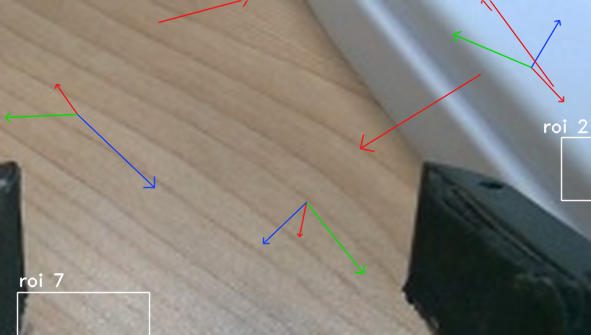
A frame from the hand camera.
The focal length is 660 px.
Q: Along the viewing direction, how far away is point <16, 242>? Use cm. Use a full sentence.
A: The camera sees point <16, 242> at a depth of 8.6 cm.
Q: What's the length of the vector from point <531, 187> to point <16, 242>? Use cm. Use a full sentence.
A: The direct distance between point <531, 187> and point <16, 242> works out to 9.6 cm.
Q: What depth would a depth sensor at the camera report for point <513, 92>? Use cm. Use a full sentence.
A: In this image, the depth of point <513, 92> is roughly 13.8 cm.
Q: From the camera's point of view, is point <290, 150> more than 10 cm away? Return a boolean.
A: true
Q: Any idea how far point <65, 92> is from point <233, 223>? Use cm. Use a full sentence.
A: In the real scene, point <65, 92> and point <233, 223> are separated by 5.3 cm, point to point.
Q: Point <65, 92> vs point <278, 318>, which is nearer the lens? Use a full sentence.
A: Comparing point <65, 92> and point <278, 318>, the smaller distance from the camera belongs to point <278, 318>.
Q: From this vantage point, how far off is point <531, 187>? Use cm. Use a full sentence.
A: The camera depth at point <531, 187> is 13.7 cm.
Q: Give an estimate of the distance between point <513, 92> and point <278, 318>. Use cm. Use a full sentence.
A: The 3D distance between point <513, 92> and point <278, 318> comes to 6.3 cm.
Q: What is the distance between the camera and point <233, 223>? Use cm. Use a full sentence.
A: Point <233, 223> sits 14.2 cm from the camera.
